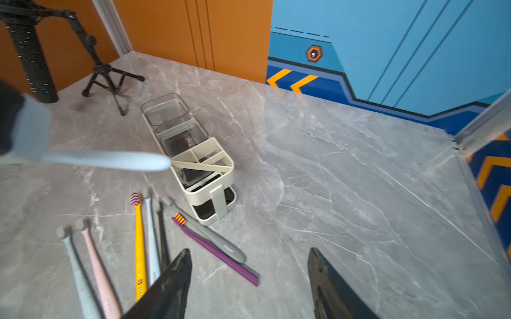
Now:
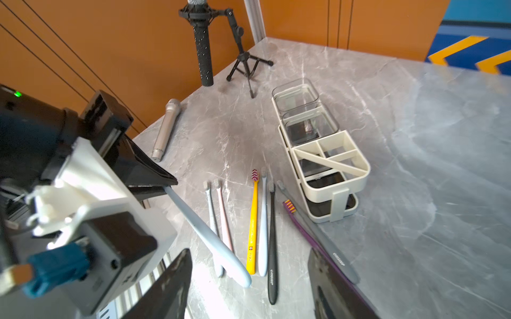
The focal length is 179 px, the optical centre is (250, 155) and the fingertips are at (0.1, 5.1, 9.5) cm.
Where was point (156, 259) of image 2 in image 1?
out of view
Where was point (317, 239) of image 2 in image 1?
[209, 239]
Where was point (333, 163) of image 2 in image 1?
[207, 166]
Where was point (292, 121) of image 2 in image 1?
[166, 135]
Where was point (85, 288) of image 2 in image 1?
out of view
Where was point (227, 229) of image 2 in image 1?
[104, 276]
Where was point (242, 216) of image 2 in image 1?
[124, 251]
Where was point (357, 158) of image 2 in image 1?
[225, 158]
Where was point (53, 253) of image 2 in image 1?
out of view
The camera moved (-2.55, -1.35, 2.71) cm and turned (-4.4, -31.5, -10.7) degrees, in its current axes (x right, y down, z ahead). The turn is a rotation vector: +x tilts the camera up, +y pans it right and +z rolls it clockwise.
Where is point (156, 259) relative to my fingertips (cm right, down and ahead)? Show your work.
Same point in image 1: out of view, so can't triangulate
Depth by eye ≈ 11.0 cm
Right of the camera ≈ -5.8 cm
Down from the camera ≈ 5.9 cm
Offset = (right, down, depth) − fingertips = (-5.8, 5.9, 11.0) − (0.1, 5.1, 9.5) = (-5.9, 0.8, 1.5) cm
Between the fingers? no
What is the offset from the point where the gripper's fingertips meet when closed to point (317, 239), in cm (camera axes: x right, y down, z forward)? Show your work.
Same point in image 1: (209, 239)
Lens distortion: small
Corrected for the turn = (209, 239) rotated by (4.4, 31.5, 10.7) degrees = (296, 224)
Parallax in x = 296 − 317 = -21 px
Pixels from centre = 296 − 250 = 46 px
Depth = (focal length × move right − pixels from centre × move ahead) ÷ parallax = (179 × (-2.55) − 46 × 2.71) ÷ (-21) = (-456.45 − 124.66) ÷ (-21) = -581.11 ÷ (-21) = 27.7 cm
Right of the camera ≈ 10.5 cm
Down from the camera ≈ 12.0 cm
Offset = (right, down, depth) − fingertips = (10.5, 12.0, 27.7) − (0.1, 5.1, 9.5) = (10.4, 6.9, 18.2) cm
Between the fingers? no
